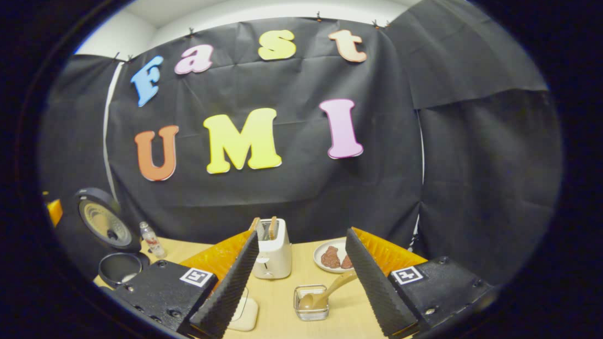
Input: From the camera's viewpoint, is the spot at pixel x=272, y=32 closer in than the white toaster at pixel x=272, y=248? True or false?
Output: false
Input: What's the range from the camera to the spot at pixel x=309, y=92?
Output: about 79.8 centimetres
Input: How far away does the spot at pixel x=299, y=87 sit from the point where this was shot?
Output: about 79.5 centimetres
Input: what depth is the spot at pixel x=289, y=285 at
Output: about 43.6 centimetres
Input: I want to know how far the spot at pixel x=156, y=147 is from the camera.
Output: about 70.8 centimetres
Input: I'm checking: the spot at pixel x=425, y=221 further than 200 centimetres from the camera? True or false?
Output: false
